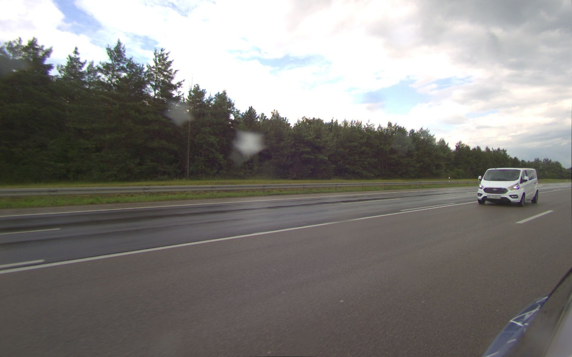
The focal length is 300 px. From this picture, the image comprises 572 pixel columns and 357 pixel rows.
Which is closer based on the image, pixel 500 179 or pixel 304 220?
pixel 304 220

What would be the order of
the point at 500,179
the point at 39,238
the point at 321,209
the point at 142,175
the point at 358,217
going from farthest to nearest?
the point at 142,175 → the point at 500,179 → the point at 321,209 → the point at 358,217 → the point at 39,238

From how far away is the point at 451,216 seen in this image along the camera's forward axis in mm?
10856

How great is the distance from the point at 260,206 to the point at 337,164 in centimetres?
3051

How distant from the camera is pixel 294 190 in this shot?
23660mm

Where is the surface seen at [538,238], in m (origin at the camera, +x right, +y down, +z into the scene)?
(6.16, 1.46, 7.11)

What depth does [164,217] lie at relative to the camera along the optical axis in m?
9.89

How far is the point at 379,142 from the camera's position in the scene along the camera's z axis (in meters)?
46.5

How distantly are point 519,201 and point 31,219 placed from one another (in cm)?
2263

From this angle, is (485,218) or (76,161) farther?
(76,161)

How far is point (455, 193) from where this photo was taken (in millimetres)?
23718

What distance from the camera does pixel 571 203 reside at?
16.6 metres

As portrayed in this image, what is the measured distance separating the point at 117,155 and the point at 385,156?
37009 millimetres

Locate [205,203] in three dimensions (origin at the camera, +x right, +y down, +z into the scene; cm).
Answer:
(-389, 136, 1500)

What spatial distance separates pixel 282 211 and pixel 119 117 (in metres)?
18.9

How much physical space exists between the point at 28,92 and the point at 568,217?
104ft

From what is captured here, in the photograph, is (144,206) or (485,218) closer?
(485,218)

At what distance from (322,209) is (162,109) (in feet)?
66.2

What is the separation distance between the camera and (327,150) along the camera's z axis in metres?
38.5

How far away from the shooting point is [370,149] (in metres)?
46.0

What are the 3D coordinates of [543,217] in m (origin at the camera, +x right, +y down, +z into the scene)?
(9.40, 1.47, 10.62)

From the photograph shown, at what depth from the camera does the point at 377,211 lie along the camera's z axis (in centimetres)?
1211

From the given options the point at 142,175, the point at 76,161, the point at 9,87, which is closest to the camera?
the point at 9,87
